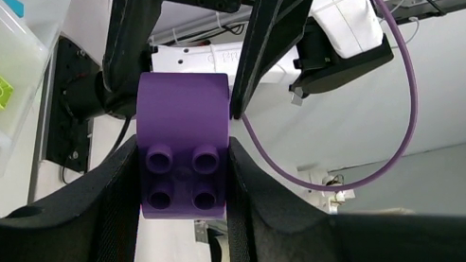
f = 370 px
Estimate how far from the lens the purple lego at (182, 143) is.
12.2 centimeters
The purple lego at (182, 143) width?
3.0 centimeters
